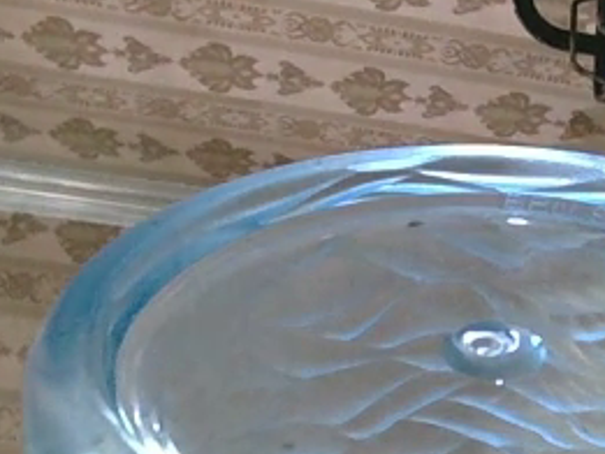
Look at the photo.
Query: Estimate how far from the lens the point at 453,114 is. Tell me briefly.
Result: The point at 453,114 lies at roughly 33.3 inches from the camera.
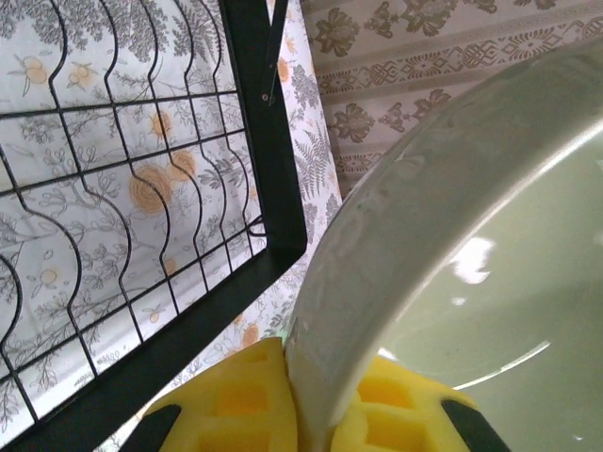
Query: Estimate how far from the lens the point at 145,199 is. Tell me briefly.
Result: The point at 145,199 lies at roughly 11.4 inches from the camera.
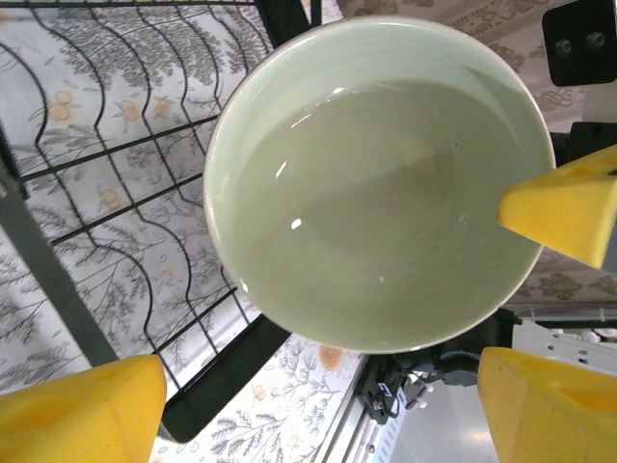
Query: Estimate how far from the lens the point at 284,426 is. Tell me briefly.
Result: The point at 284,426 lies at roughly 13.7 inches from the camera.
